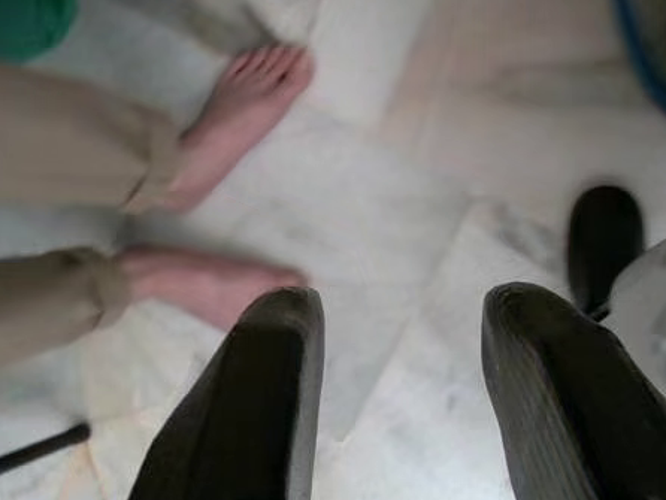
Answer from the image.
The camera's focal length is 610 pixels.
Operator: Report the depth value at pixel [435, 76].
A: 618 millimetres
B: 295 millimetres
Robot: A
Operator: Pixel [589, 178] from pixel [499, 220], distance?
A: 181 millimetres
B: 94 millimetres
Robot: B
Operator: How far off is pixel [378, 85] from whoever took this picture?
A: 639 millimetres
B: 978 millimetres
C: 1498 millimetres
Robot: A
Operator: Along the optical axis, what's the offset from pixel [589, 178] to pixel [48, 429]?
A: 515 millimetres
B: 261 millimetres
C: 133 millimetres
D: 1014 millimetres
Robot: B
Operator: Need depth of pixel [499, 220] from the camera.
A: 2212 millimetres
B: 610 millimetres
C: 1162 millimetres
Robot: B
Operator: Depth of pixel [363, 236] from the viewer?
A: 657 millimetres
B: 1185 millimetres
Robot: A
